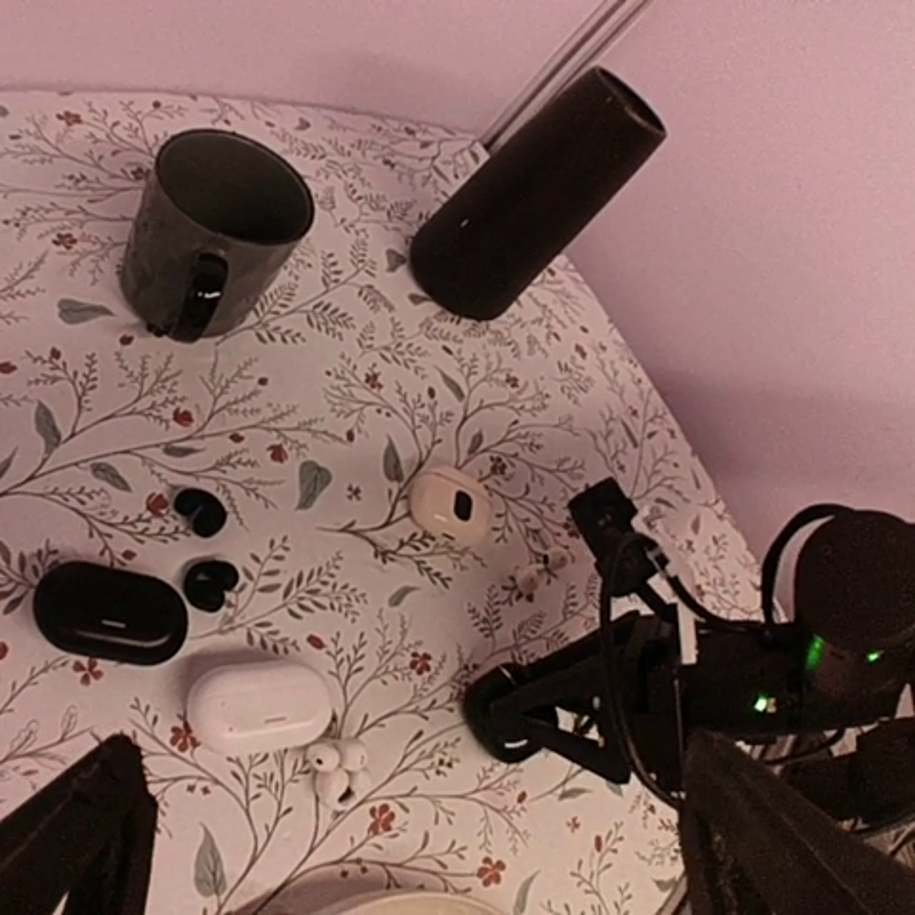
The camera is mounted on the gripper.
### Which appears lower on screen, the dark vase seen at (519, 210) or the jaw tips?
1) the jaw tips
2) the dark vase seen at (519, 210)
1

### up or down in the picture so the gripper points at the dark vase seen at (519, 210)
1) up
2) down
1

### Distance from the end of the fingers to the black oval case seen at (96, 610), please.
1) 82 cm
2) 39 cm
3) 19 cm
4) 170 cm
3

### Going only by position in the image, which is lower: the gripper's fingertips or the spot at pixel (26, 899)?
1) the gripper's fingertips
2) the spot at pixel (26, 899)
2

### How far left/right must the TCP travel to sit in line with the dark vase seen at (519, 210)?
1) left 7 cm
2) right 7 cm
2

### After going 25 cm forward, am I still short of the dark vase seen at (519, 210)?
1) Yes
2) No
1

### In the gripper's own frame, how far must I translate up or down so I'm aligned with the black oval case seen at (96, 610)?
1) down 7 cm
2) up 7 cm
1

